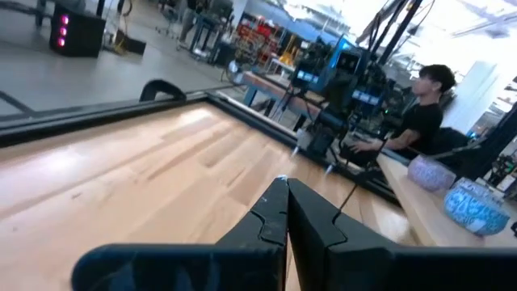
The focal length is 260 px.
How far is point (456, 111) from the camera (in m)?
3.93
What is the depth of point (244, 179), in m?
0.53
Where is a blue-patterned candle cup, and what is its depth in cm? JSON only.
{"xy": [478, 214], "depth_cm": 30.7}
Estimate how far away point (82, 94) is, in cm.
215.1
